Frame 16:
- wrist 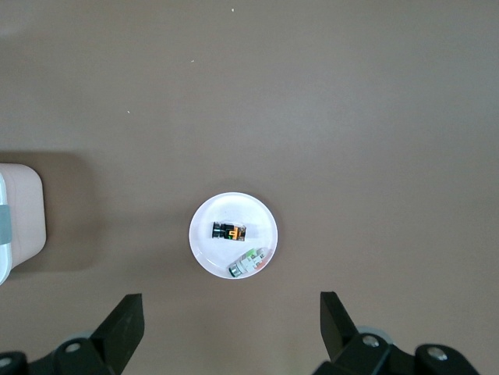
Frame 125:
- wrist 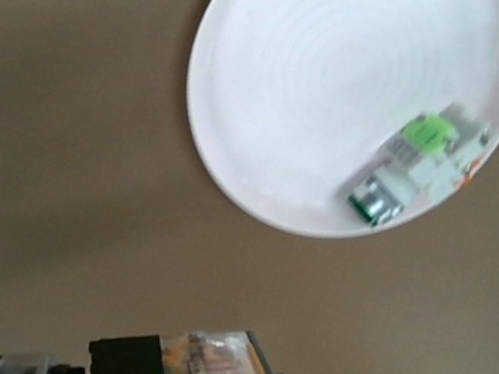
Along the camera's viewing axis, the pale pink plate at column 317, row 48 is 31.8 centimetres out.
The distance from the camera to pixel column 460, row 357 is 44.5 centimetres.
